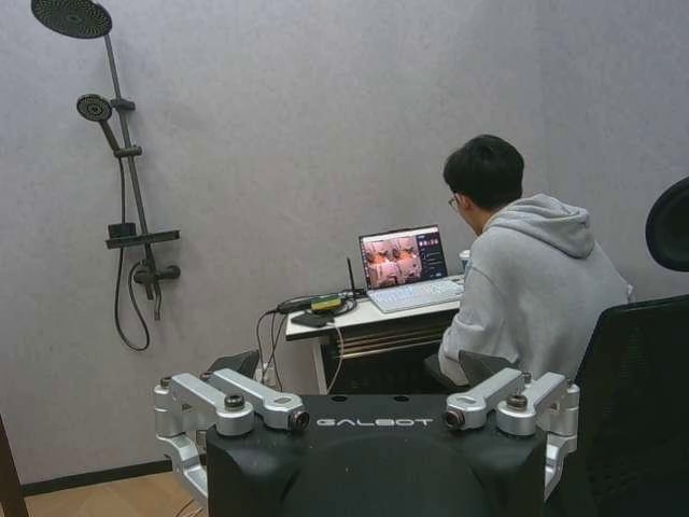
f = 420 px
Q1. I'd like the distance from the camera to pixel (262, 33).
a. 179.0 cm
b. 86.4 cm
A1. a. 179.0 cm

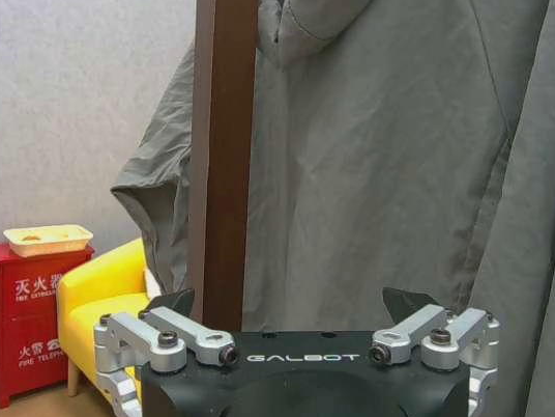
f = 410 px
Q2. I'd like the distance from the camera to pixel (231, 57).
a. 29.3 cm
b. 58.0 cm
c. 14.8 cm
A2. a. 29.3 cm

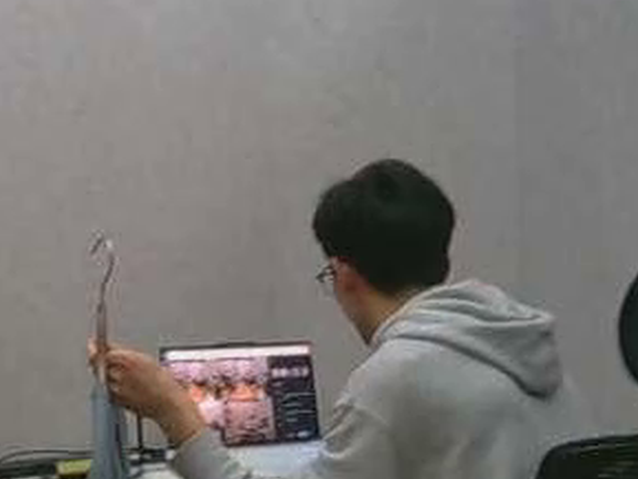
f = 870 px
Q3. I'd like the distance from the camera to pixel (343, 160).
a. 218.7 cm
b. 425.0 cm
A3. a. 218.7 cm

